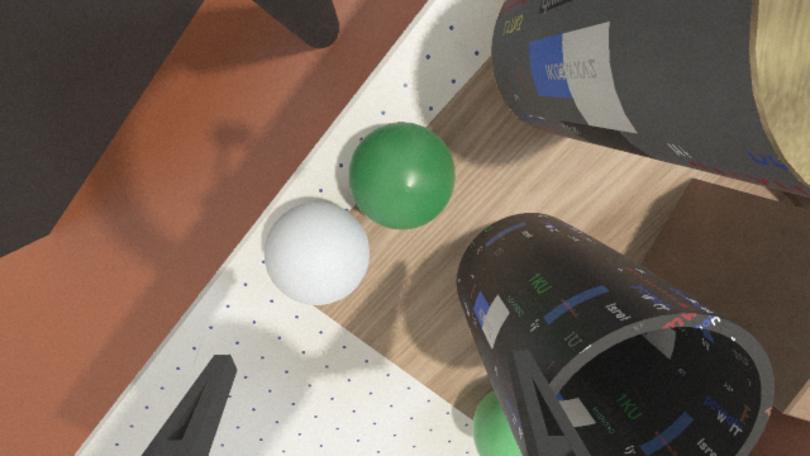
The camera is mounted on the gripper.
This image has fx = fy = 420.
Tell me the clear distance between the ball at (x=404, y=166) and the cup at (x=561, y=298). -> 2.7 cm.
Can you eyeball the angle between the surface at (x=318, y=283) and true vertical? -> 79°.
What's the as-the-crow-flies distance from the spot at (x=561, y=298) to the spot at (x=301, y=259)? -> 8.3 cm.
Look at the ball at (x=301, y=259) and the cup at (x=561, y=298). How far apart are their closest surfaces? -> 4.2 cm.
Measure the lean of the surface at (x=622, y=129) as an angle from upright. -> 0°.
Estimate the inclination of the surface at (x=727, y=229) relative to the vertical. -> 0°.
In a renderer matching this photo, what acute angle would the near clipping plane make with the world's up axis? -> 70°.
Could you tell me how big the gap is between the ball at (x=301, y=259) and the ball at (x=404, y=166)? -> 0.4 cm.
